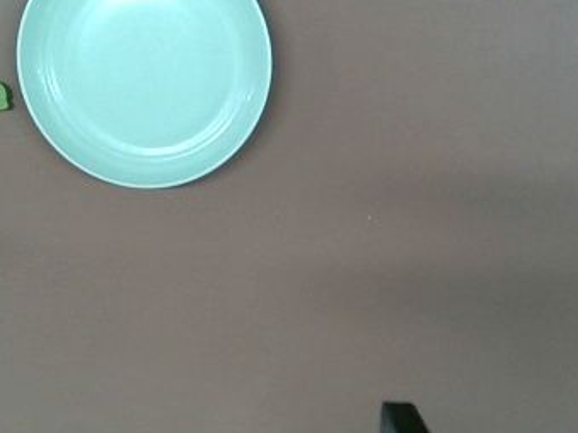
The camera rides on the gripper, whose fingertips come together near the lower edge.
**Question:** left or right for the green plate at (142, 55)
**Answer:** left

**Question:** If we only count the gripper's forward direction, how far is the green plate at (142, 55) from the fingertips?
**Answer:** 386 millimeters

